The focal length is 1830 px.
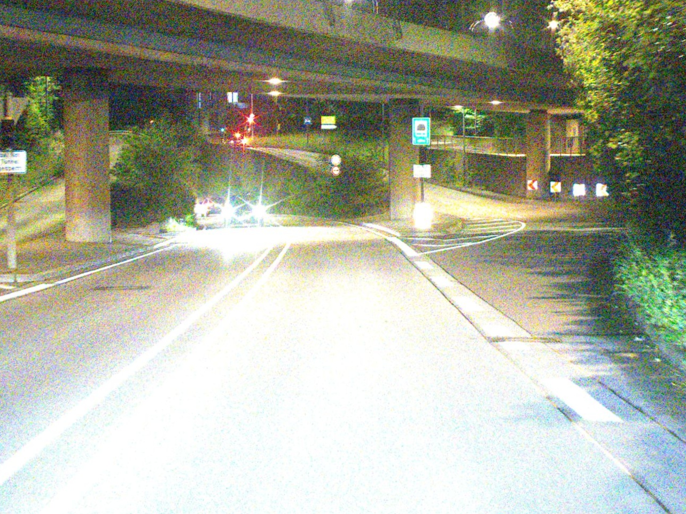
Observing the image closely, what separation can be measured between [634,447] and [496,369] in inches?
206

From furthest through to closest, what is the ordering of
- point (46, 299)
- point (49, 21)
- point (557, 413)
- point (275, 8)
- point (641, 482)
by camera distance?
point (275, 8), point (49, 21), point (46, 299), point (557, 413), point (641, 482)

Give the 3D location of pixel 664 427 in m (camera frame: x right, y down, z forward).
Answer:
(2.20, 1.16, 12.48)

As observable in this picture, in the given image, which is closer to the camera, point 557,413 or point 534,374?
point 557,413

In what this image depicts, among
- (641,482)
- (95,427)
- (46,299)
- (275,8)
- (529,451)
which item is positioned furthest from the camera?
(275,8)

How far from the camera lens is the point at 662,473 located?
10.4 meters

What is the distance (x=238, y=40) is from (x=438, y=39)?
561 inches

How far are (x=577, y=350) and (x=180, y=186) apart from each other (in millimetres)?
54437

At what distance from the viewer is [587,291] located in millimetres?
29269

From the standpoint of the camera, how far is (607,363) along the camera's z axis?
1722cm

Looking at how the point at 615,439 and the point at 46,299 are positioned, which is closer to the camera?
the point at 615,439

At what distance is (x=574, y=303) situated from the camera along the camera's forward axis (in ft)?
87.1

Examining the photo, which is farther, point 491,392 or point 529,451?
point 491,392

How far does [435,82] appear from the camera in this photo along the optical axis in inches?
2796

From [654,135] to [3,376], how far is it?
694 centimetres

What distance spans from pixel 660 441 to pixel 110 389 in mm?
4917

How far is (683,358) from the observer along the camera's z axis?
17428mm

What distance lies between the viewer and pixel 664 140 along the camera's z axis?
18204 mm

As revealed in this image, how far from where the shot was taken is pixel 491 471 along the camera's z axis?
10.5 m

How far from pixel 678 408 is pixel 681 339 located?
14.0ft

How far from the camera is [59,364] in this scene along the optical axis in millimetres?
16956

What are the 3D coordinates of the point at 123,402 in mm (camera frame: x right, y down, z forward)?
(-1666, 1097, 13952)

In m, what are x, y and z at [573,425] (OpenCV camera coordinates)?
(1.58, 1.15, 12.55)
